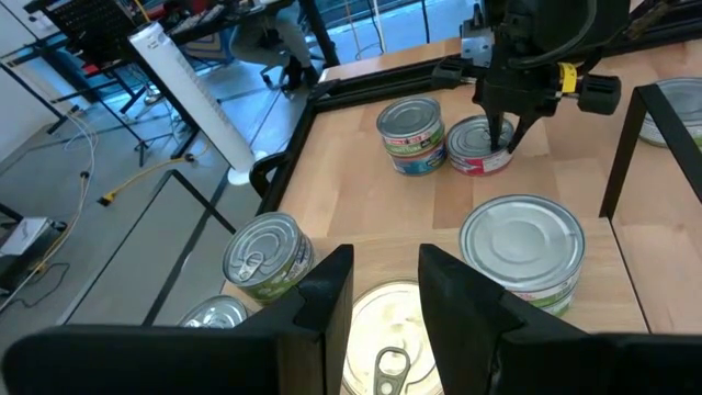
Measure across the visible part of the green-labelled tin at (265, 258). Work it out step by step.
Actual size ≈ 7.7 cm
Edges: (238, 286), (297, 227)
Apparent size = √((297 − 238)² + (286 − 227)²) = 83 px
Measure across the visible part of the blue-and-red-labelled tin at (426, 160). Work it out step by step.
Actual size ≈ 7.1 cm
Edges: (395, 168), (446, 155)
Apparent size = √((446 − 395)² + (168 − 155)²) = 53 px
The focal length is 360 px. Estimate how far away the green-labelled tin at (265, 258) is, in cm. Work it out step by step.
Depth = focal length × actual size / apparent size = 360 × 7.7 / 83 = 33.4 cm
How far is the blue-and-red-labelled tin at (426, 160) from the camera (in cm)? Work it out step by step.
Depth = focal length × actual size / apparent size = 360 × 7.1 / 53 = 48.2 cm
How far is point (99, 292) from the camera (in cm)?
193.8
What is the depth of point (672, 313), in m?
0.287
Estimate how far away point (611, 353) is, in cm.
3.6
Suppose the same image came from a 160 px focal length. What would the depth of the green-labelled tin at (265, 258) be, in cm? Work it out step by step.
Depth = focal length × actual size / apparent size = 160 × 7.7 / 83 = 14.8 cm
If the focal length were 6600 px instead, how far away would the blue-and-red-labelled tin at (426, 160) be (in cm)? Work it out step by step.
Depth = focal length × actual size / apparent size = 6600 × 7.1 / 53 = 884.2 cm
